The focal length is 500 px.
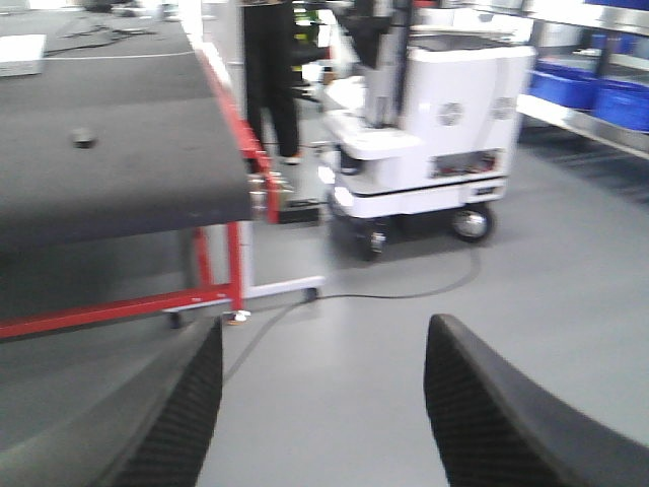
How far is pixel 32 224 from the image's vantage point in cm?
79.0

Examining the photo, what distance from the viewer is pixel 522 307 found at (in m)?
1.896

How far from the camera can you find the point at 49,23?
7.598ft

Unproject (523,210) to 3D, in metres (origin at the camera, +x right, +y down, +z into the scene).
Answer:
(1.044, -0.092, 2.646)

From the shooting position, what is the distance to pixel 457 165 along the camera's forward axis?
6.851 ft

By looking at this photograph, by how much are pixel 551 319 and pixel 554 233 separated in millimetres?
703

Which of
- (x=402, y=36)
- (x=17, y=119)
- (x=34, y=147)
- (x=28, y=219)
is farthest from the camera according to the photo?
(x=402, y=36)

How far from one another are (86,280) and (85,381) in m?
0.616

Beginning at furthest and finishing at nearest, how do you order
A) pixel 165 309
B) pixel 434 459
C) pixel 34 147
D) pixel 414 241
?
1. pixel 414 241
2. pixel 165 309
3. pixel 434 459
4. pixel 34 147

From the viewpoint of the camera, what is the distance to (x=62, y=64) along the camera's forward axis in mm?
1551

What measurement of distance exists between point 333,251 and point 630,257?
1310mm

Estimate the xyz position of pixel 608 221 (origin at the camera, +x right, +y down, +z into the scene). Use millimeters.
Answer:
(1425, -32, 2538)

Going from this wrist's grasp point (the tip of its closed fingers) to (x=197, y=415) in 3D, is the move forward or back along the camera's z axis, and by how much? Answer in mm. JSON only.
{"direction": "back", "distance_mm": 22}

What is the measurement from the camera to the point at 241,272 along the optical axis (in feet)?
5.821

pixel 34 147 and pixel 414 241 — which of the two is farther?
pixel 414 241

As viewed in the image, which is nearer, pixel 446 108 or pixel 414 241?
pixel 446 108

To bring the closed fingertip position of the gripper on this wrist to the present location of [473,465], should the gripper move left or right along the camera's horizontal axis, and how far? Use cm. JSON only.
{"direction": "right", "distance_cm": 2.7}

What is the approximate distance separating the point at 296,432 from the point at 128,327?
2.342 ft

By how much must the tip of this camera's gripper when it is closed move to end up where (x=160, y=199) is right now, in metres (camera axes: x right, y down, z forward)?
(-0.284, -0.080, 0.750)

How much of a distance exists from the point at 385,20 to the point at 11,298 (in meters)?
1.706

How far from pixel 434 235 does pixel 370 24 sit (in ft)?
3.399

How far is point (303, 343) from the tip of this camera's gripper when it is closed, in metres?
1.609

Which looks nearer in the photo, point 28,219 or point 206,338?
point 206,338

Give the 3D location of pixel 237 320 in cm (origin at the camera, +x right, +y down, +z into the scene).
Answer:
(-30.8, 32.8, 178.0)

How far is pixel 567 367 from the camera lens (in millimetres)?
1621

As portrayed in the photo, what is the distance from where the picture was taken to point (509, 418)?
76 mm

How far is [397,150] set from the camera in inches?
75.73
